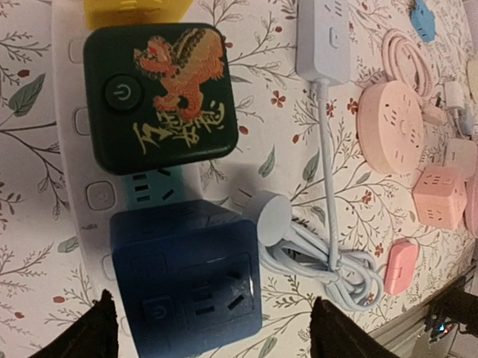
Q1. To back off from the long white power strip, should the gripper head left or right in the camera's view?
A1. right

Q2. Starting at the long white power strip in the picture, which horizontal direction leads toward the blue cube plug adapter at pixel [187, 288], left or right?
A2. right

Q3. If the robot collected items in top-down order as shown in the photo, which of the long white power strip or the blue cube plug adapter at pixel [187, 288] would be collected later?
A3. the blue cube plug adapter

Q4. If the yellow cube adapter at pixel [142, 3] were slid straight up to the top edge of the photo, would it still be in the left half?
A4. yes

